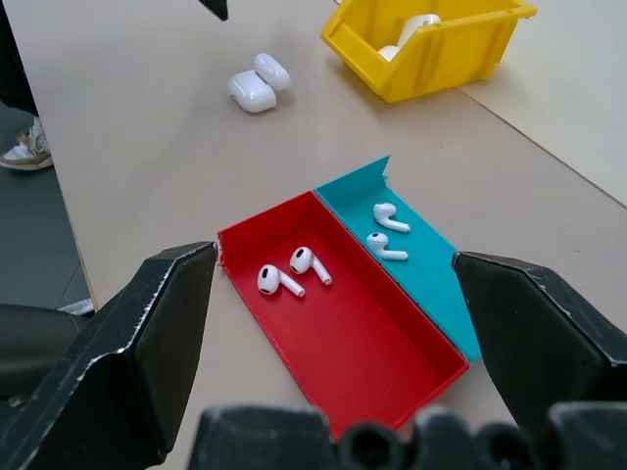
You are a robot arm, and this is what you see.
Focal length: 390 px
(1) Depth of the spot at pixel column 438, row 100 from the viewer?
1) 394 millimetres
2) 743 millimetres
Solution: 1)
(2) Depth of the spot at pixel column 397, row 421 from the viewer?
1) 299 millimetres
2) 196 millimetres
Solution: 2)
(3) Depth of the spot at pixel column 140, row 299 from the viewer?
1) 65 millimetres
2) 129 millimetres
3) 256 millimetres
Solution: 1)
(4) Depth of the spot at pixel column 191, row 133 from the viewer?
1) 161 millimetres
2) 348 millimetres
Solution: 2)
